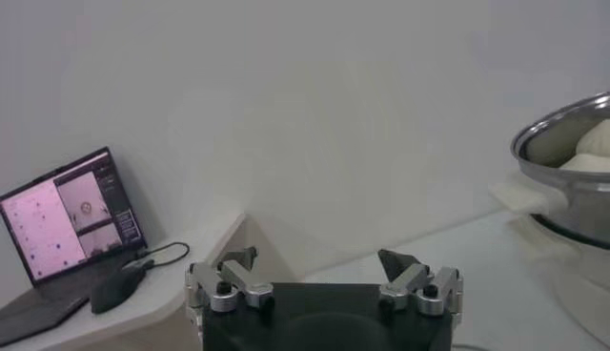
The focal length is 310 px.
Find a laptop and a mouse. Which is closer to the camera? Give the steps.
Laptop: at (69, 217), depth ≈ 75.0 cm
Mouse: at (112, 292), depth ≈ 47.5 cm
Compare the depths: 47.5 < 75.0
Closer to the camera: mouse
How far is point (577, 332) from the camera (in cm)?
36.6
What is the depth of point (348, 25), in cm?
59.7
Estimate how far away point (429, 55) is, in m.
0.594
